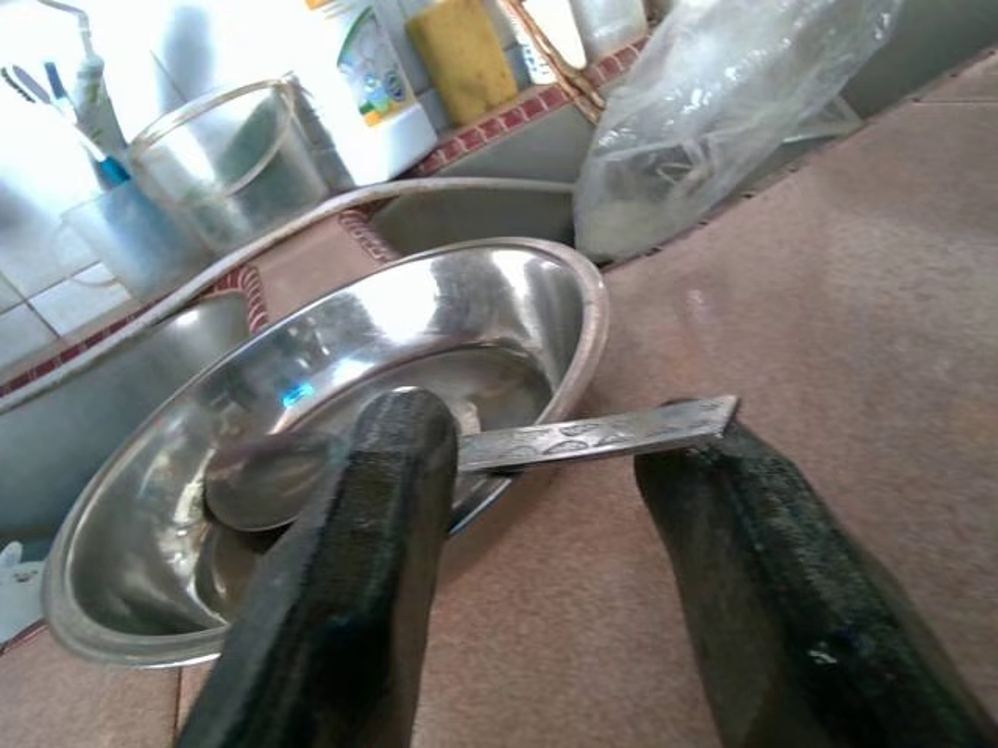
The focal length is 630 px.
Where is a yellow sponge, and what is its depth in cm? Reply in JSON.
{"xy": [456, 39], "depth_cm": 52.2}
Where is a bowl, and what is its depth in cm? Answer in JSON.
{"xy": [493, 323], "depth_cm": 19.7}
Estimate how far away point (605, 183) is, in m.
0.467
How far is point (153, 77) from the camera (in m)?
0.485
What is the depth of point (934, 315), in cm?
13.9
